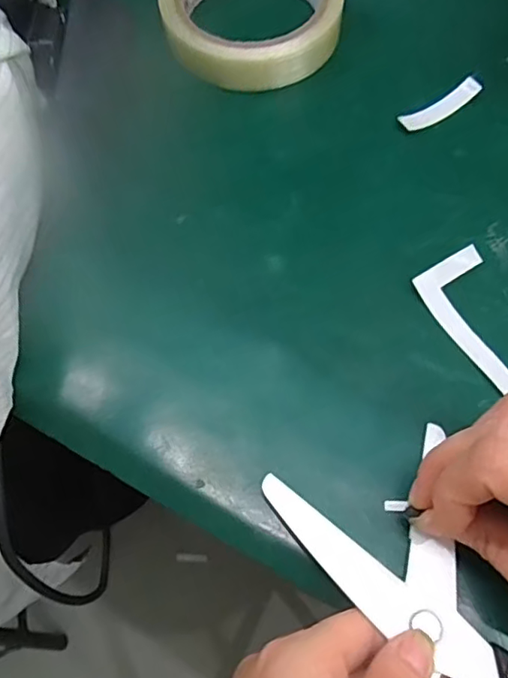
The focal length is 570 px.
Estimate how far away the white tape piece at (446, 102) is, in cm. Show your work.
Edges: (403, 128), (481, 84)
True size ≈ 4.7 cm
Size in pixels = √((481 − 403)² + (128 − 84)²) = 90 px
Depth = focal length × true size ÷ size in pixels = 570 × 4.7 ÷ 90 = 29.8 cm
